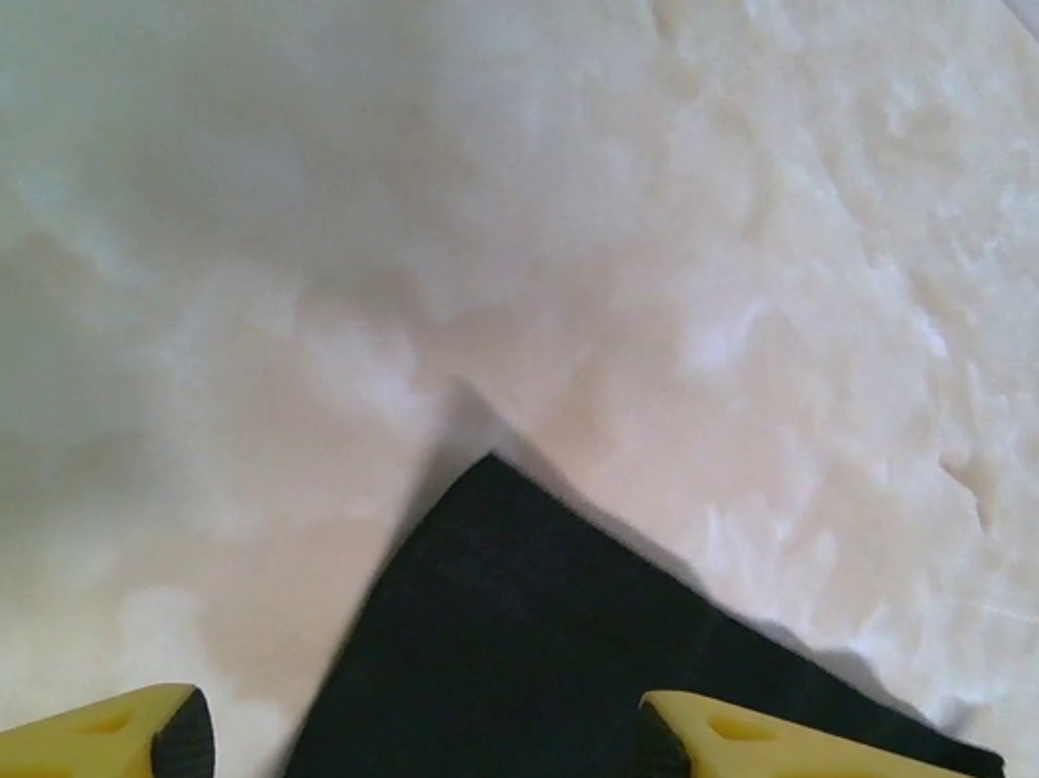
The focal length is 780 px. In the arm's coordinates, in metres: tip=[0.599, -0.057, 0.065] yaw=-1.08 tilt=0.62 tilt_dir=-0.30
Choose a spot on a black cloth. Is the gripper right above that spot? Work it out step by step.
Black cloth: at (461, 777)
Going straight down, the gripper lands at: (309, 639)
Offset right in the image ≈ 0.028 m
Offset up in the image ≈ -0.028 m
Image right, in the arm's axes = (cos(yaw), sin(yaw)) = (cos(-1.08), sin(-1.08)) = (0.471, -0.882)
Image up, in the arm's axes = (-sin(yaw), cos(yaw)) = (0.882, 0.471)
Move = offset right * image right + offset up * image up = 0.028 * (0.471, -0.882) + (-0.028) * (0.882, 0.471) = (-0.012, -0.038) m
Goal = tip + move = (0.599, -0.057) + (-0.012, -0.038) = (0.587, -0.095) m
Distance to move = sqrt((-0.012)^2 + (-0.038)^2) = 0.040 m
Lined up (within 0.02 m)? 0.040 >= 0.02, so no
